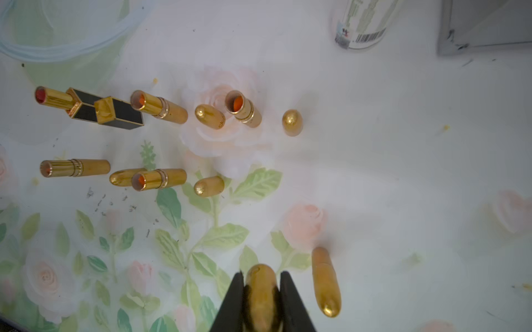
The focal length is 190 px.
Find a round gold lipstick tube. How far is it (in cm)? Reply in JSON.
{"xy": [327, 294], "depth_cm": 13.1}
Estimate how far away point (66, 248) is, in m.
0.272
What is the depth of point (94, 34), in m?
0.235
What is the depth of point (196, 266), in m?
0.227
